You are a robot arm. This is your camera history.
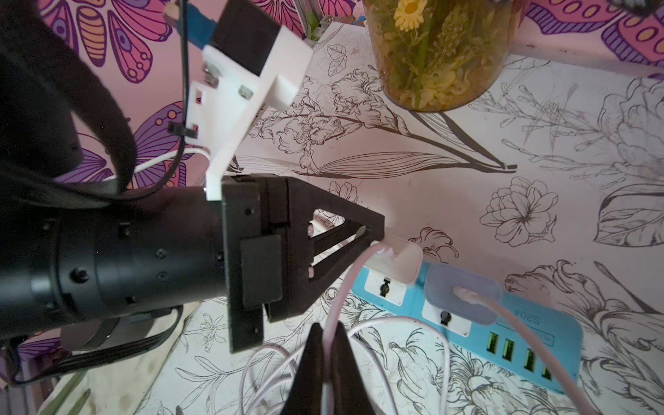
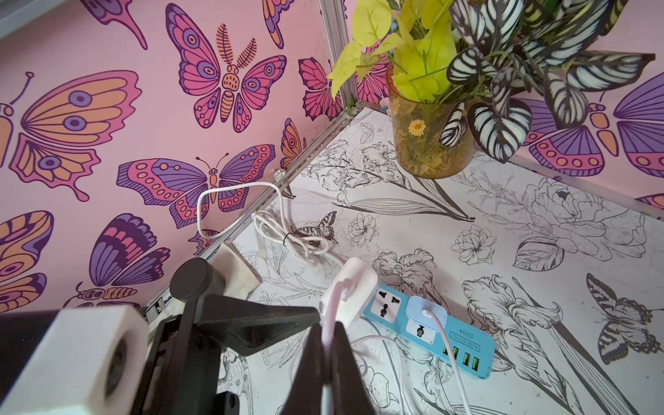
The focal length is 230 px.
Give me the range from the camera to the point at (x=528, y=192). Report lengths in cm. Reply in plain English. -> 38.0 centimeters from the camera.
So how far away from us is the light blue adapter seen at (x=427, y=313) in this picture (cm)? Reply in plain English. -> I'd say 26.3 centimeters.
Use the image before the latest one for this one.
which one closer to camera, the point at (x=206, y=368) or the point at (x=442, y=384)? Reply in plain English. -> Should be the point at (x=442, y=384).
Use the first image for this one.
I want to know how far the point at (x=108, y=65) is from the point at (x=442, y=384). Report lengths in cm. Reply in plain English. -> They're about 47.8 centimeters apart.
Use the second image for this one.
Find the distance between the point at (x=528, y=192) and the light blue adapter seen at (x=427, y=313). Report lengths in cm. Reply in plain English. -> About 27.8 centimeters apart.
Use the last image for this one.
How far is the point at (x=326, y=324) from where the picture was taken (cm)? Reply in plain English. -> It's about 8.8 centimeters away.
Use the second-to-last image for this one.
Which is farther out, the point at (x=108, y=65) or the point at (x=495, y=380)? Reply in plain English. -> The point at (x=108, y=65), it's more distant.
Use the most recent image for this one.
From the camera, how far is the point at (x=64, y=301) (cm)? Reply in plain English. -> I'd estimate 40.6 centimeters.
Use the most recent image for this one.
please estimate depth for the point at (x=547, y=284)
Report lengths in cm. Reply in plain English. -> Somewhere near 31.3 centimeters.
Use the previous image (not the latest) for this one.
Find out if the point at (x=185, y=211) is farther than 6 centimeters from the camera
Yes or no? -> Yes
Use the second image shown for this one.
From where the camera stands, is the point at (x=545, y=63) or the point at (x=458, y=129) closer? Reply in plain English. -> Going with the point at (x=545, y=63).
